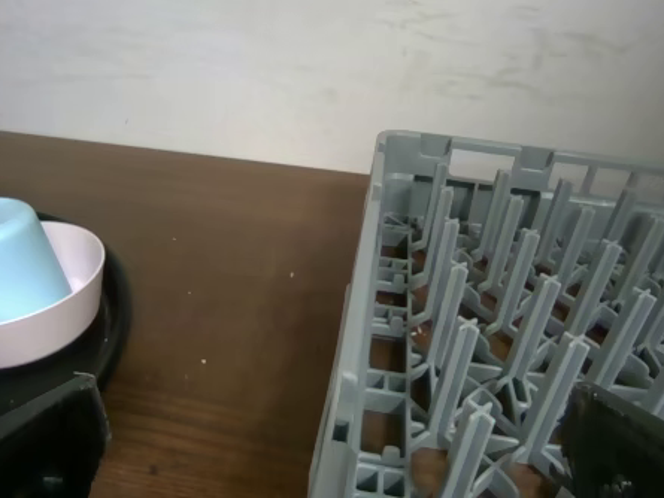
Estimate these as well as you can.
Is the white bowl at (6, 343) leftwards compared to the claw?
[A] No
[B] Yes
[B] Yes
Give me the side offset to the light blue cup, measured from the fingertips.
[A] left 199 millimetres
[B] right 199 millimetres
[A] left 199 millimetres
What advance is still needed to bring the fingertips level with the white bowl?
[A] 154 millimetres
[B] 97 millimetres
[A] 154 millimetres
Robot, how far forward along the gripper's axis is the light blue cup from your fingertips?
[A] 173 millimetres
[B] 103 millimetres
[A] 173 millimetres
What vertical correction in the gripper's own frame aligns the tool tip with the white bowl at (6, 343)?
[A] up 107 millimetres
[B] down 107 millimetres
[B] down 107 millimetres
